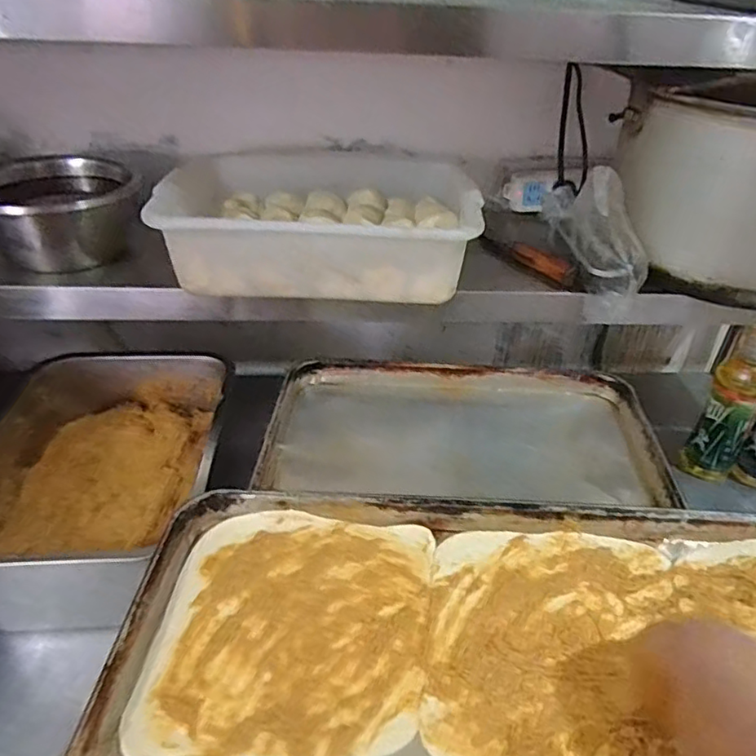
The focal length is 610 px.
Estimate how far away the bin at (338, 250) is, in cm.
74.0
